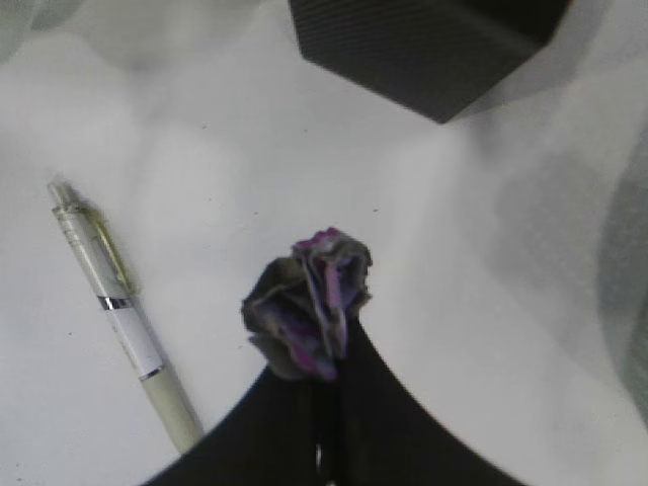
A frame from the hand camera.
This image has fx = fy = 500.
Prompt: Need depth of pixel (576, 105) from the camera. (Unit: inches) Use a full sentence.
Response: The range from the camera to pixel (576, 105) is 8.6 in.

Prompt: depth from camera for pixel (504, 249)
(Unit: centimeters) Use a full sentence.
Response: Pixel (504, 249) sits 22.3 cm from the camera.

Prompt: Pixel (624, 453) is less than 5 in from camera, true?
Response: No

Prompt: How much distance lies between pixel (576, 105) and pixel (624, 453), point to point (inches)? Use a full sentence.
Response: Measured in 3D, the distance from pixel (576, 105) to pixel (624, 453) is 6.2 in.

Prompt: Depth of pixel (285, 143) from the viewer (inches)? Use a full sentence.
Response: Relative to the camera, pixel (285, 143) sits at a depth of 8.7 in.

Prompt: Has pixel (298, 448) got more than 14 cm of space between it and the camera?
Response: No

